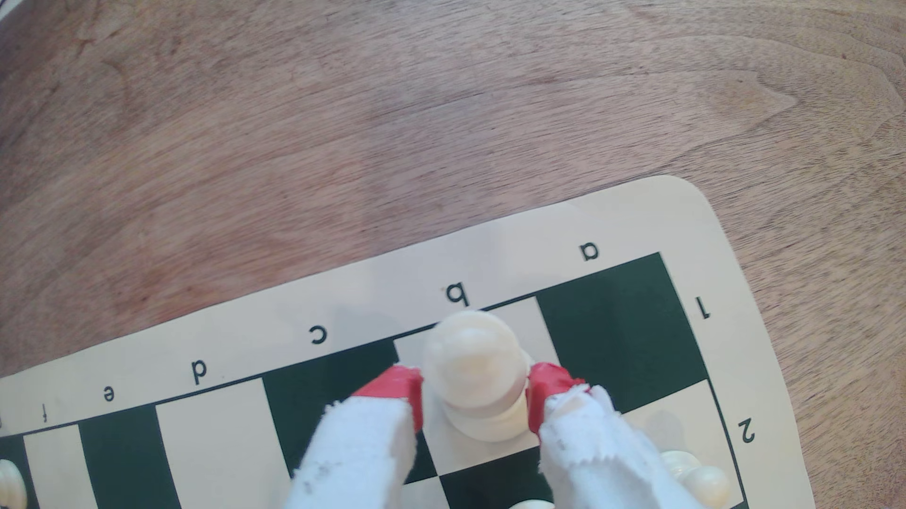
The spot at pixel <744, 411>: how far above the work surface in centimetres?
0 centimeters.

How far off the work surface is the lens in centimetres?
14 centimeters.

